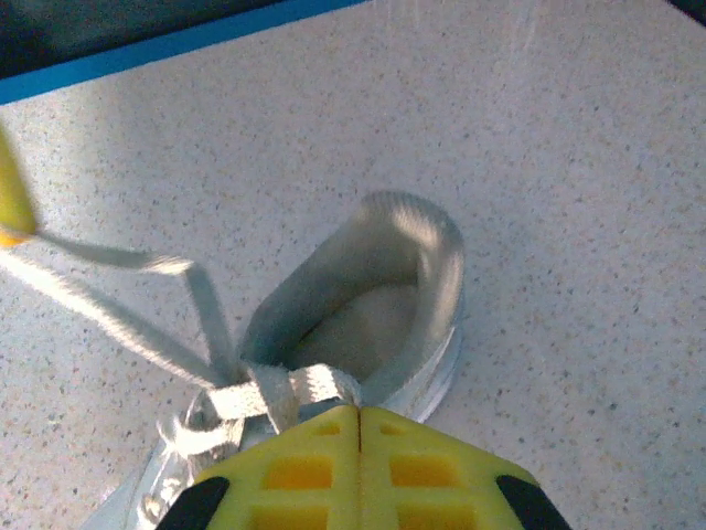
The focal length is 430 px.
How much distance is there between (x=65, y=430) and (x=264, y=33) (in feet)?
1.263

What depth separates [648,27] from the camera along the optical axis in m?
0.382

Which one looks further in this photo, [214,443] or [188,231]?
[188,231]

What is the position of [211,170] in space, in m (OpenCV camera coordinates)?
(-0.113, -0.078, 0.339)

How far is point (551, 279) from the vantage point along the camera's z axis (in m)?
0.264

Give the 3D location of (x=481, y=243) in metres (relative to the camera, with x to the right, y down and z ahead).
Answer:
(0.083, -0.017, 0.282)

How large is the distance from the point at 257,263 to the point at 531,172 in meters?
0.203

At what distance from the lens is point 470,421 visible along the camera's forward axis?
0.227 m

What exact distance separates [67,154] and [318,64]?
0.760 ft

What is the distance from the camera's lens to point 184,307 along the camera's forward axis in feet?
0.911

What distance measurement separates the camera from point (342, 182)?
0.320 m

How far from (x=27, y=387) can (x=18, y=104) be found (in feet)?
0.980

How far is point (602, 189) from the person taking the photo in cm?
29.6

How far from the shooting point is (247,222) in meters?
0.309

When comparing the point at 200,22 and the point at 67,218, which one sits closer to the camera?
the point at 67,218

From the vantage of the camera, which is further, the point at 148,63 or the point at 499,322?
the point at 148,63

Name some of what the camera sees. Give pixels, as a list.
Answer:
- lace strand (289,387)

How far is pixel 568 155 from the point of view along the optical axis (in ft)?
1.029
